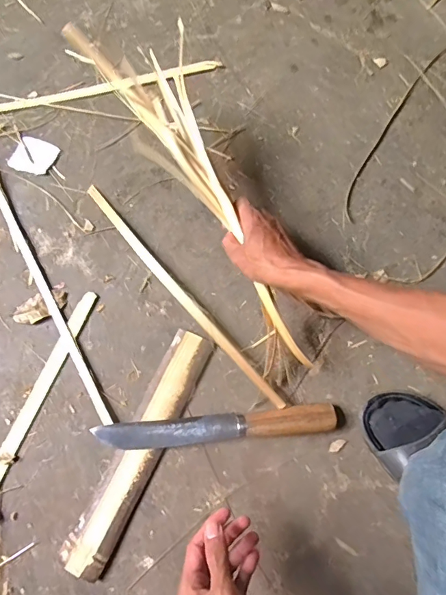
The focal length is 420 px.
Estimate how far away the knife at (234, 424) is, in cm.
54.1
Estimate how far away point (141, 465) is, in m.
0.529
